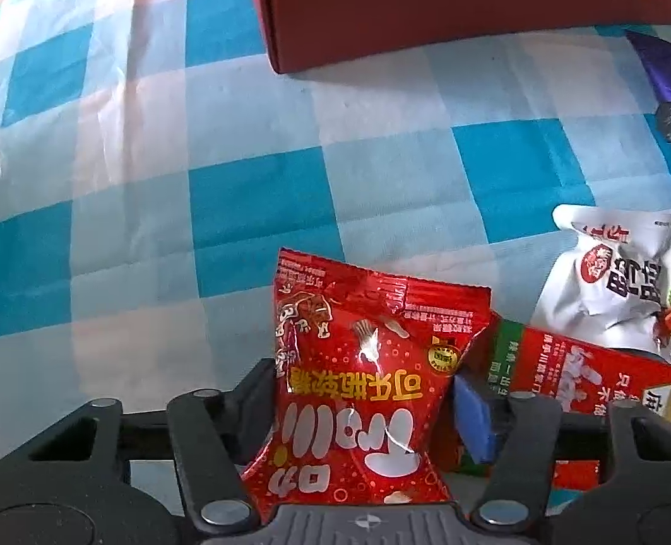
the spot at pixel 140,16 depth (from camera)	8.2 inches
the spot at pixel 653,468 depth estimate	2.4 inches
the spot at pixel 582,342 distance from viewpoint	5.9 inches
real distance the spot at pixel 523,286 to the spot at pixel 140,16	9.0 inches
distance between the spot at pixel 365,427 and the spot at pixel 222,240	3.5 inches
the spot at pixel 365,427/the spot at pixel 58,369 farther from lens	the spot at pixel 58,369
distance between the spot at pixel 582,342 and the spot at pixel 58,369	7.9 inches
